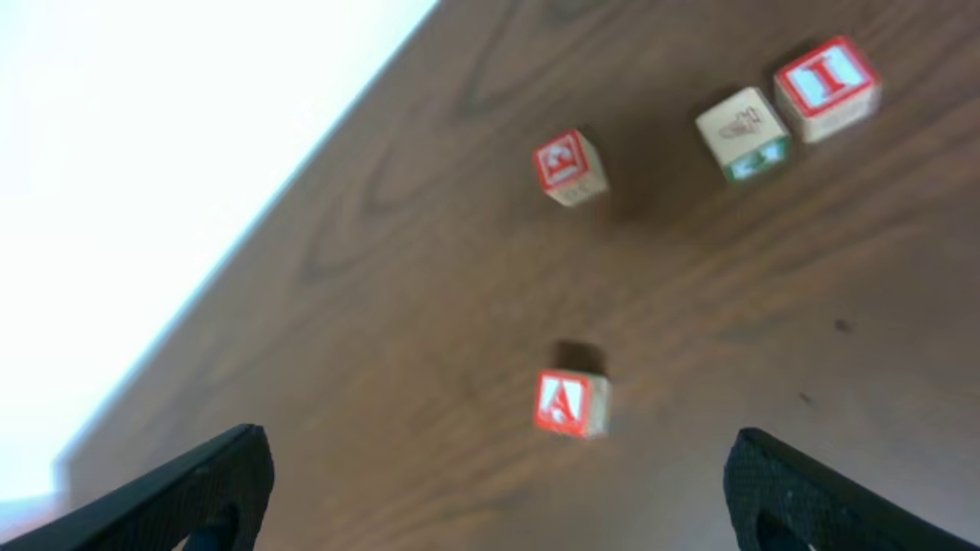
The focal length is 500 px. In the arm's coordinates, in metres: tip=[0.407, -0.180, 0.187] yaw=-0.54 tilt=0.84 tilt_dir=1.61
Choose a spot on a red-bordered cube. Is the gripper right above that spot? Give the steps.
Red-bordered cube: at (567, 158)
Spot straight below the gripper: (686, 409)
Gap right in the image ≈ -0.048 m
Gap up in the image ≈ 0.139 m
Image right, in the arm's axes = (cos(yaw), sin(yaw)) = (cos(-0.54), sin(-0.54)) = (0.858, -0.514)
Image up, in the arm's axes = (-sin(yaw), cos(yaw)) = (0.514, 0.858)
Move = gap right × image right + gap up × image up = -0.048 × (0.858, -0.514) + 0.139 × (0.514, 0.858) = (0.030, 0.144) m
Goal = tip + move = (0.407, -0.180) + (0.030, 0.144) = (0.437, -0.036) m
Length of the move = √(0.030² + 0.144²) = 0.147 m
Lined up (within 0.02 m)? 0.147 ≥ 0.02, so no
